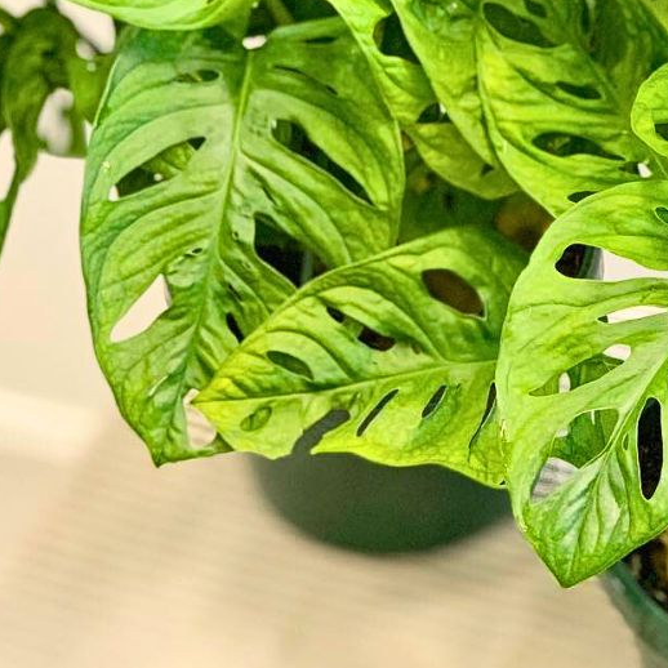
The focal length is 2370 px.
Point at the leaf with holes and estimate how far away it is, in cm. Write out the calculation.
Pixel: (225, 200)
Edge pixels: (116, 399), (320, 21)
Span in the image = √((320 − 116)² + (399 − 21)²) = 430 px
True span ≈ 14.6 cm
Distance = focal length × true span / span in the image = 2370 × 14.6 / 430 = 80.5 cm
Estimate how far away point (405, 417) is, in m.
0.773
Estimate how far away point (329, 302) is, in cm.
77.2
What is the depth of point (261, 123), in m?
0.815
